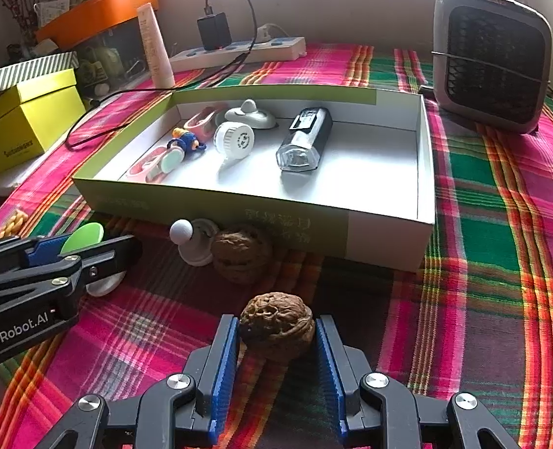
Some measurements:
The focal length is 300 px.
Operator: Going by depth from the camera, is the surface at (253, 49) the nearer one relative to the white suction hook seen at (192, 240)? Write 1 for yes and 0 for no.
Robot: 0
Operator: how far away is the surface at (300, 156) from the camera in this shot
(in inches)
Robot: 7.6 in.
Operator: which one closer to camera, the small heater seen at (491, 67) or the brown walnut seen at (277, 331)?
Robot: The brown walnut.
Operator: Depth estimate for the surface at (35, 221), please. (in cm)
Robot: 23.2 cm.
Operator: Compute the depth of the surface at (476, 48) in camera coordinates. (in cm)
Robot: 18.5 cm.
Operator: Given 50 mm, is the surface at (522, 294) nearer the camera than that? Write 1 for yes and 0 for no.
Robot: 0
